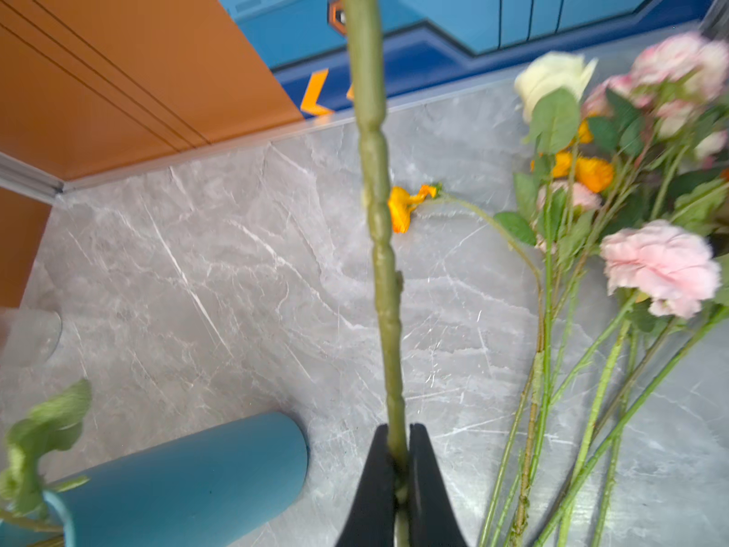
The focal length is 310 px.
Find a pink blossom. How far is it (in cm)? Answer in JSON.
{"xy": [660, 259], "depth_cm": 23.2}
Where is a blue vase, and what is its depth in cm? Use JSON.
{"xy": [195, 491], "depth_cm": 22.2}
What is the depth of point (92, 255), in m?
0.55
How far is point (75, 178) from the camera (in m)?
0.66
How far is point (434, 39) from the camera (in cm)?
41.1
